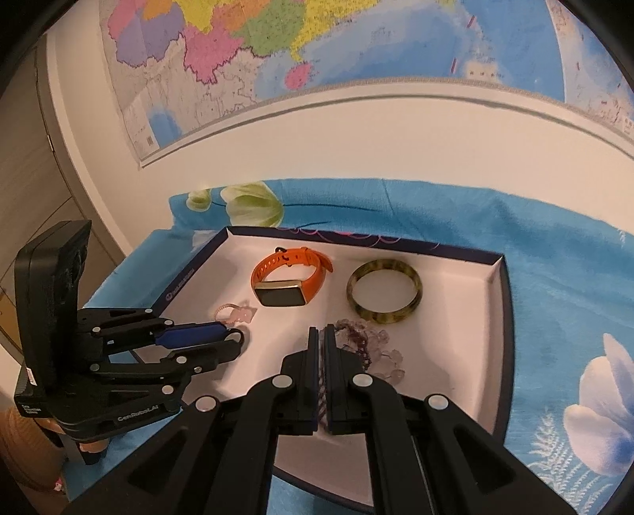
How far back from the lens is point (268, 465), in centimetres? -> About 4.6 cm
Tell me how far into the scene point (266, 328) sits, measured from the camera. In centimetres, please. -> About 19.5 cm
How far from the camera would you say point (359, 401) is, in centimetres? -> About 7.1 cm
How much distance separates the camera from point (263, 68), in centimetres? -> About 20.2 cm
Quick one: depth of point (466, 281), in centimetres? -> About 17.7 cm
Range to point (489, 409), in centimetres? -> About 10.1 cm
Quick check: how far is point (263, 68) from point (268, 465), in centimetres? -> About 33.1 cm
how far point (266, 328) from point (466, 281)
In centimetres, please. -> About 17.2 cm
